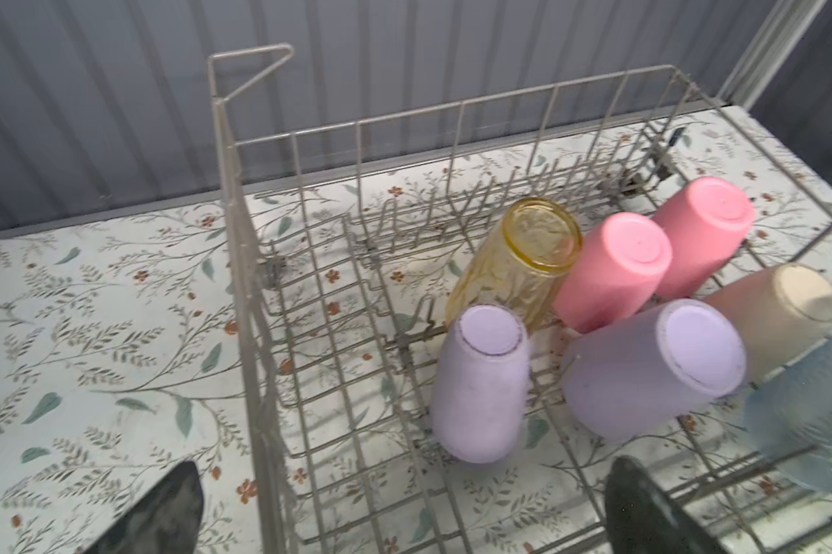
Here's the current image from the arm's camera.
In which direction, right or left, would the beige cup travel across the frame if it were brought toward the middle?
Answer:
left
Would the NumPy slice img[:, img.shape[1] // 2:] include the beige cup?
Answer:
yes
